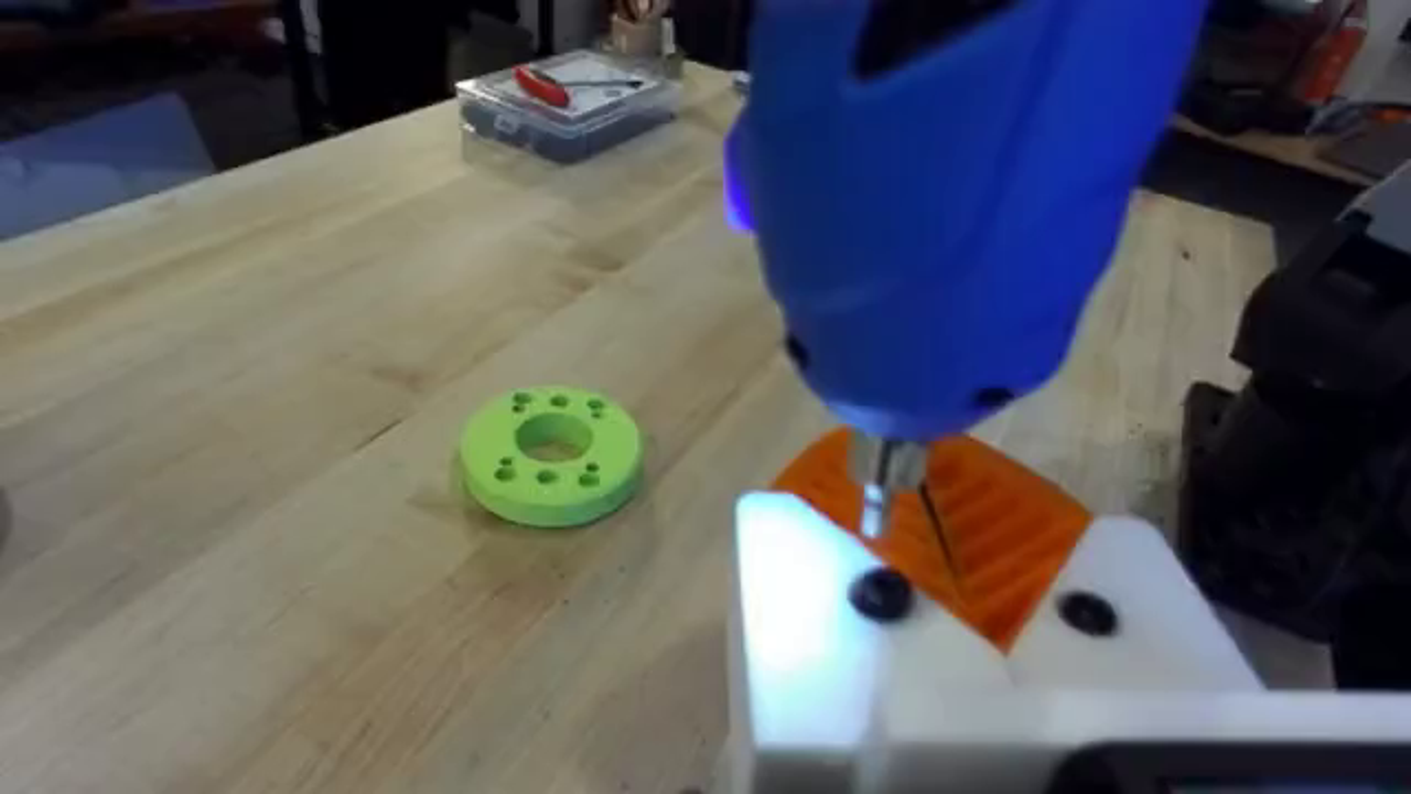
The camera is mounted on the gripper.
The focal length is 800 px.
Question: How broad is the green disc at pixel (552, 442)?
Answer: ~8.7 cm.

